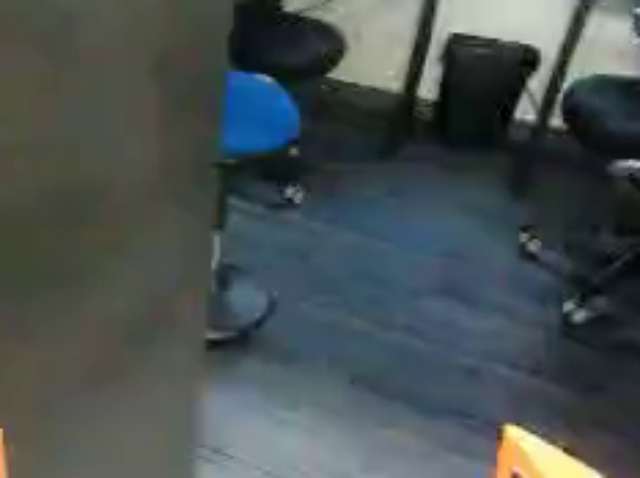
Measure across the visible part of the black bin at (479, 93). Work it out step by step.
Actual span ~ 32.1 cm
Edge pixels: (440, 87), (518, 100)
Apparent span = sqrt((518 - 440)**2 + (100 - 87)**2) = 79 px
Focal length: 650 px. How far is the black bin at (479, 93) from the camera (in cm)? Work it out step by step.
Distance = focal length * actual span / apparent span = 650 * 32.1 / 79 = 264.1 cm
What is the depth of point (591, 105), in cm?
166.9
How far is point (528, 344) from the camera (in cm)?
167.8
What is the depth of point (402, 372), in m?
1.549
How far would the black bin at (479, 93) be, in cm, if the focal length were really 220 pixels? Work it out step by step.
Distance = focal length * actual span / apparent span = 220 * 32.1 / 79 = 89.4 cm
